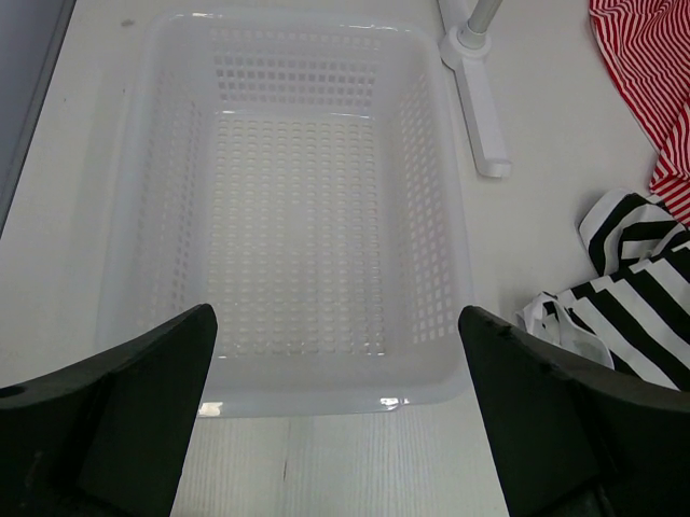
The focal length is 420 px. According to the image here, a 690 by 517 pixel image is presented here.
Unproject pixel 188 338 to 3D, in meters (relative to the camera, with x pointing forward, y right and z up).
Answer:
(0.123, -0.046, -0.022)

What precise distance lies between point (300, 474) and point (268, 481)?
0.087 feet

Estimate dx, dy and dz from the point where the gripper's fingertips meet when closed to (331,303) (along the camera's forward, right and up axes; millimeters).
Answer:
(256, -13, -20)

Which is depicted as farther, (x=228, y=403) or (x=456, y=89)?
(x=456, y=89)

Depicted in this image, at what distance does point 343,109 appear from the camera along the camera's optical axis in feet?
1.539

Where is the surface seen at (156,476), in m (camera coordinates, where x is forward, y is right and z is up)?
(0.103, -0.047, -0.053)

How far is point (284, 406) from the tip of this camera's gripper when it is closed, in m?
0.152

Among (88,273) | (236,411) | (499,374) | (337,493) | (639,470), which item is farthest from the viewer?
(88,273)

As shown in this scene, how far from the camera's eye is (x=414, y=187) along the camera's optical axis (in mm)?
396

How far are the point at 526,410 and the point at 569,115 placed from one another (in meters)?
0.527

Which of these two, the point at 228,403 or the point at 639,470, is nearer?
the point at 639,470

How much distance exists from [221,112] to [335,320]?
25.9 centimetres

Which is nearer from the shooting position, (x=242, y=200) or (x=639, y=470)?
(x=639, y=470)

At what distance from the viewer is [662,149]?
1.650 ft

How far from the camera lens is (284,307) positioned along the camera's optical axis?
39.9 cm

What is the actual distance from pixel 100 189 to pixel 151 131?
120 millimetres

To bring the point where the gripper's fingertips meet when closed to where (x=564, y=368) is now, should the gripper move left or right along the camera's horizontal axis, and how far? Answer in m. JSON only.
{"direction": "right", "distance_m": 0.049}

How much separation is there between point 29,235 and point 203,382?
36.9 centimetres

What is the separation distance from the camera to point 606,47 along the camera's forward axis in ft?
1.820

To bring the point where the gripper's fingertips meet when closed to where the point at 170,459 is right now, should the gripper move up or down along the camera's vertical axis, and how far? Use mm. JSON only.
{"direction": "down", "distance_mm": 33}

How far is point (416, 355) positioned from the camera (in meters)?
0.362

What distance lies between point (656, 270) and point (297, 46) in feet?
1.336

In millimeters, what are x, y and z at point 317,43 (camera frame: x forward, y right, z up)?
(404, -28, 212)

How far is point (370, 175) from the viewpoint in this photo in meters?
0.455

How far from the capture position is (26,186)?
1.349 feet

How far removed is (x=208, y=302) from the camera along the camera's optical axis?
15.45 inches

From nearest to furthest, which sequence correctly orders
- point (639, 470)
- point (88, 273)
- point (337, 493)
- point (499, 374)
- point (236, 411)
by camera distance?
point (639, 470), point (499, 374), point (236, 411), point (337, 493), point (88, 273)
